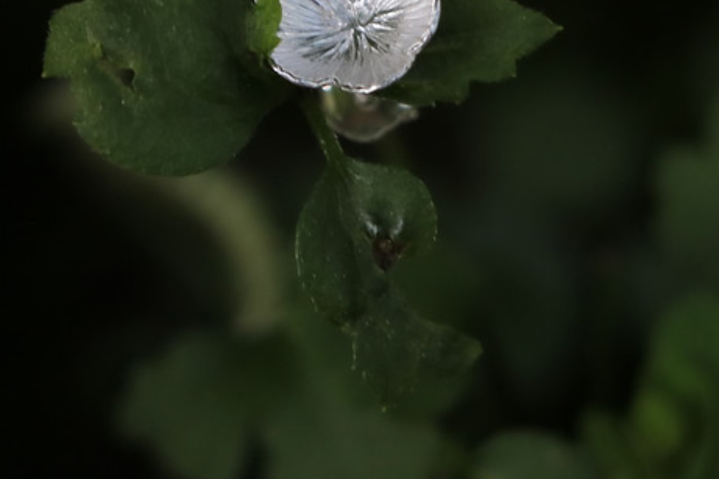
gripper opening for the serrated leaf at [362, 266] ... 0.7 centimeters
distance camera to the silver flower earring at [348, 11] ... 10.5 centimeters
